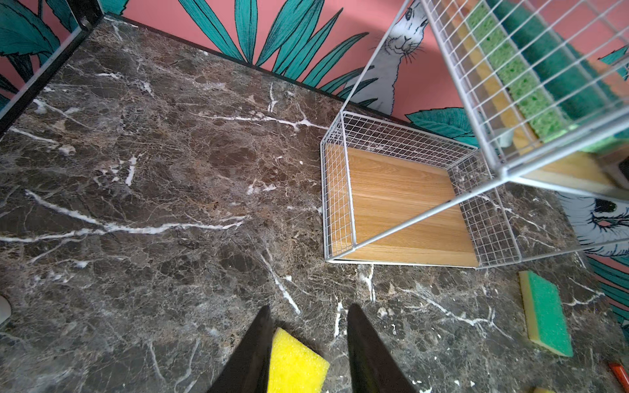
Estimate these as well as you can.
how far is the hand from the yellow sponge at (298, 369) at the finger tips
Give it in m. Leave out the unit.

0.196

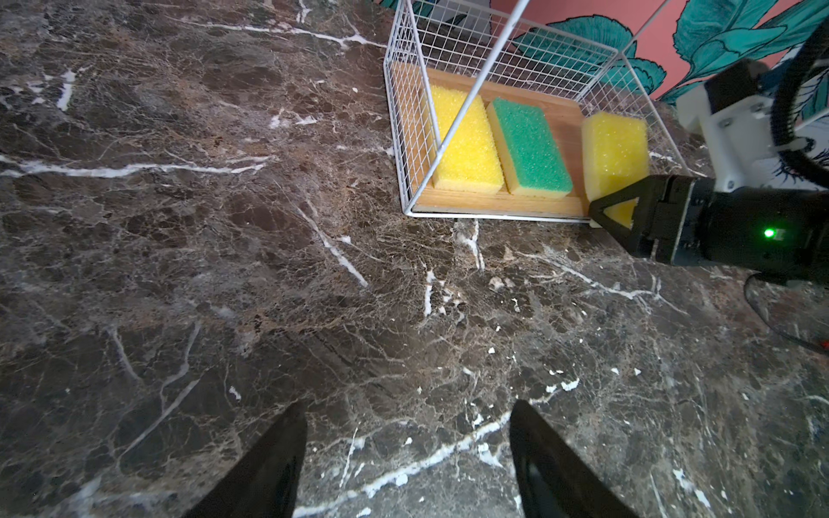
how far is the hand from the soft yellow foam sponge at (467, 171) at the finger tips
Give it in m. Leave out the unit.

0.228

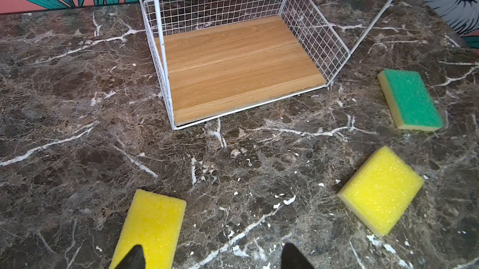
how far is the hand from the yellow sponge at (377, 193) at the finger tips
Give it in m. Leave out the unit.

0.323

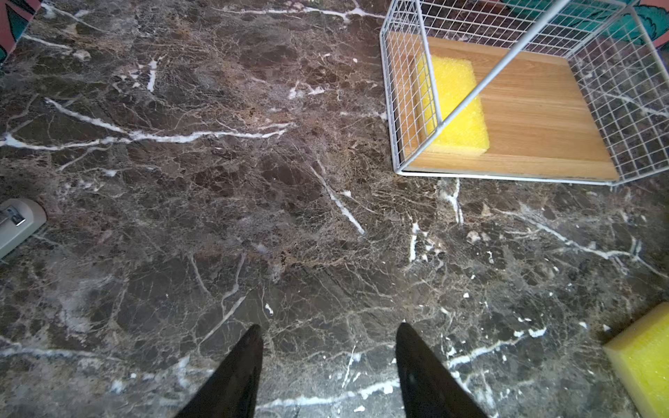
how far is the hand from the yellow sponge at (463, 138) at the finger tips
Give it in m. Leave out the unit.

0.243

